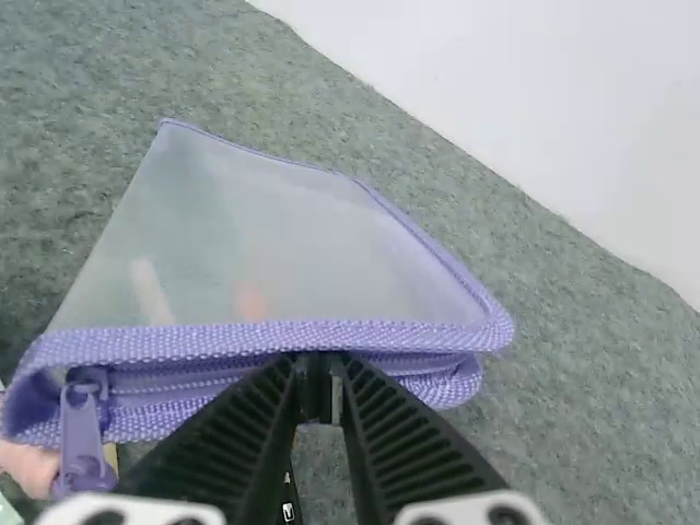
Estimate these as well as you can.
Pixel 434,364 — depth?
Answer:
Around 14.5 cm.
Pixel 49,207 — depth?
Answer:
Around 24.2 cm.
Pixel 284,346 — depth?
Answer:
Around 12.5 cm.
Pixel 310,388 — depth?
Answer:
Around 11.9 cm.
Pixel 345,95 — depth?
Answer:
Around 43.9 cm.
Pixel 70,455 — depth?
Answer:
Around 11.4 cm.
